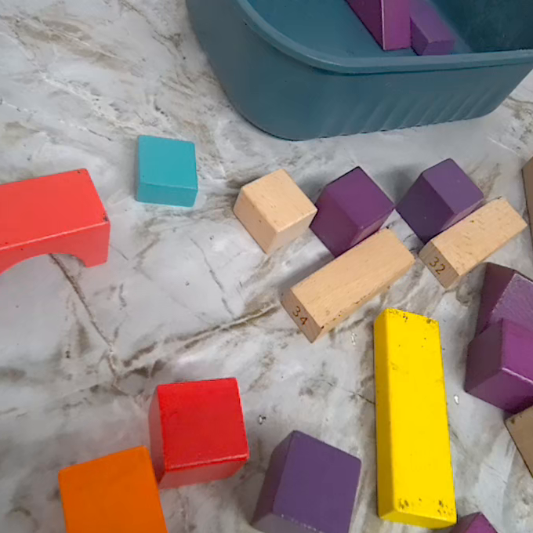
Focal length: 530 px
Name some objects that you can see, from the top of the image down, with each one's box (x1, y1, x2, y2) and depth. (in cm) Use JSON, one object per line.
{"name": "blue cube block", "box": [136, 136, 198, 207], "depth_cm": 24.9}
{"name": "purple block", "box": [397, 158, 484, 242], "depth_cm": 27.9}
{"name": "purple block", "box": [310, 166, 394, 256], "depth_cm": 25.5}
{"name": "natural wooden block", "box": [420, 198, 527, 289], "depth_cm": 28.2}
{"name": "natural wooden block", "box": [283, 230, 414, 342], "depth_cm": 24.1}
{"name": "yellow rectangular block", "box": [374, 309, 457, 528], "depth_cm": 21.3}

